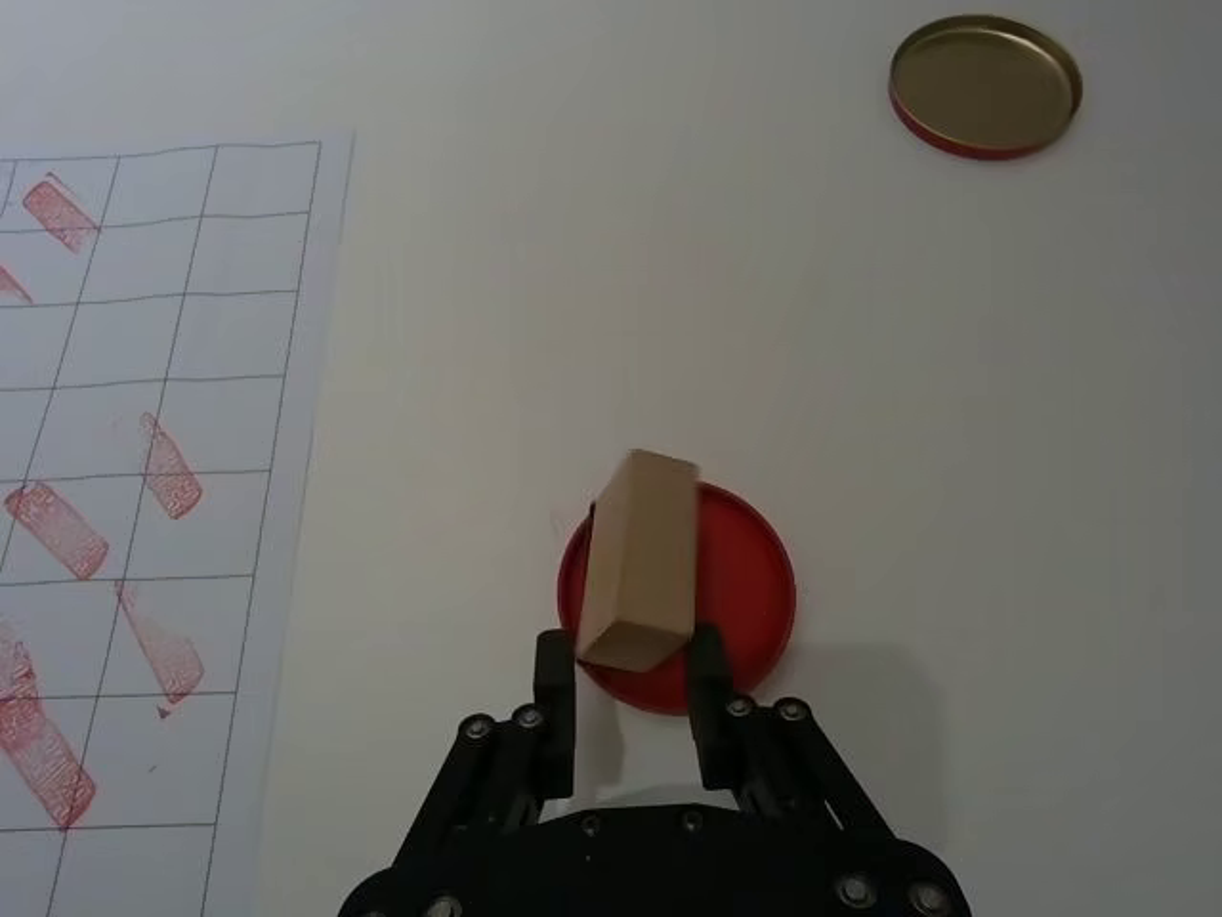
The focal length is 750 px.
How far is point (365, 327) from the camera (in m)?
0.242
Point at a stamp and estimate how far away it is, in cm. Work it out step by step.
Position in the image: (636, 560)
Edges: (630, 670), (657, 454)
Span in the image = sqrt((657 - 630)^2 + (670 - 454)^2) = 218 px
True span ≈ 5.1 cm
Distance from the camera = focal length * true span / span in the image = 750 * 5.1 / 218 = 17.5 cm
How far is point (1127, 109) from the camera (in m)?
0.252
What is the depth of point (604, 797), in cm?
18.8
